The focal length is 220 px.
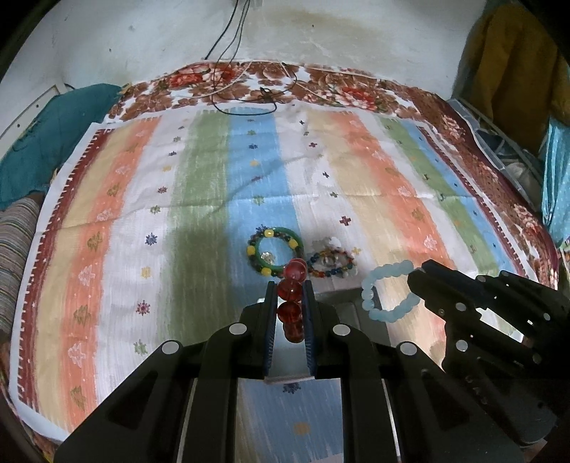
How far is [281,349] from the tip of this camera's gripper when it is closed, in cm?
14.1

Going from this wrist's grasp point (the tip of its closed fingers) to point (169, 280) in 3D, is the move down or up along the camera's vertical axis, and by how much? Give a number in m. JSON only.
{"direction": "down", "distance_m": 0.030}

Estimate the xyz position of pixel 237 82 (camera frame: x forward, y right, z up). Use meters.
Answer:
(0.653, -0.191, 0.566)

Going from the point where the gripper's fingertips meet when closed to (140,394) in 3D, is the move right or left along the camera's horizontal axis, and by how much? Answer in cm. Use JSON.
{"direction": "left", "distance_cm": 4.4}

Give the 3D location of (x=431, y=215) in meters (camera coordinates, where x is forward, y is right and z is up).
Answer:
(0.422, 0.325, 0.045)

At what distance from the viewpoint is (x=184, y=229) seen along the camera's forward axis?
0.326 m

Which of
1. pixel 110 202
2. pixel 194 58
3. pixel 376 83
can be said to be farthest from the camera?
pixel 376 83

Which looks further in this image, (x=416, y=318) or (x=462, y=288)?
(x=416, y=318)

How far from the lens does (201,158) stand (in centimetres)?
42.3

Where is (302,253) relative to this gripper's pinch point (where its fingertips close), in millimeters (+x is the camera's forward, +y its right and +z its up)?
(196, 21, 8)

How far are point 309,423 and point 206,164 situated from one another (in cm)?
47.5

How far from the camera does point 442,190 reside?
491mm

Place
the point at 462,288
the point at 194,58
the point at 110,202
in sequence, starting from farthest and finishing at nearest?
the point at 194,58 > the point at 110,202 > the point at 462,288

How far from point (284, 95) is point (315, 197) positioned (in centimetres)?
48.1

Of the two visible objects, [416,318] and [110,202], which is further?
[110,202]

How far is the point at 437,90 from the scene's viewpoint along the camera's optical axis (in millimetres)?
826

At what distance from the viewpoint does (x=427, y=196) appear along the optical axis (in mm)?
461

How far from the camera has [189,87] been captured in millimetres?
608

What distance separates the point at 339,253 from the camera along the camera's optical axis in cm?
33.4

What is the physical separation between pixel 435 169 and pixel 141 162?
81.0cm

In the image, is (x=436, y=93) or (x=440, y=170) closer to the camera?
(x=440, y=170)

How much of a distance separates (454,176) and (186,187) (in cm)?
78.0

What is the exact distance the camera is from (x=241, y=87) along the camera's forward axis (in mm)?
641

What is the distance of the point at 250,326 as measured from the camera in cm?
7.8

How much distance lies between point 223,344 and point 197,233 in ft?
0.950

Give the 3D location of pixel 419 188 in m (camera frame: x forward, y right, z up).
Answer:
(0.471, 0.326, 0.118)

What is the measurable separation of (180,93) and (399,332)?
89.7cm
